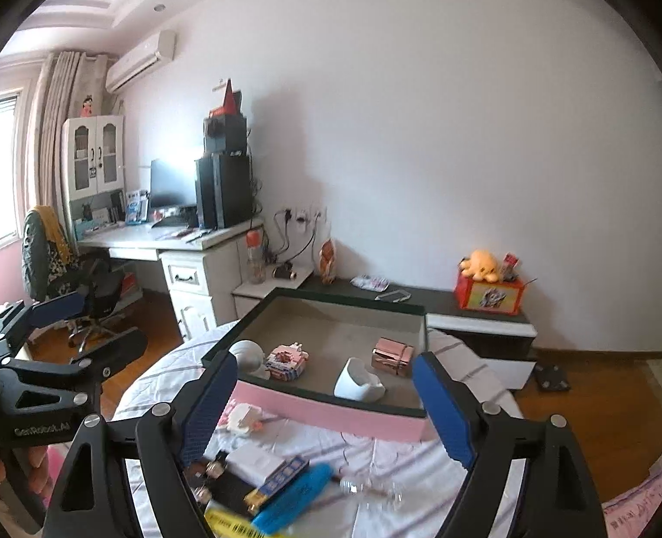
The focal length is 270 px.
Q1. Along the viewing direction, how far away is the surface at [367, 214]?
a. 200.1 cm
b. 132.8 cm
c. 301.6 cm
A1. b. 132.8 cm

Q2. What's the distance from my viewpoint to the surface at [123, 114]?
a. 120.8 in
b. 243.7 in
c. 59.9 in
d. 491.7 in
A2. c. 59.9 in

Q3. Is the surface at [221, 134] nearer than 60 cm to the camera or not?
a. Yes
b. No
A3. b. No

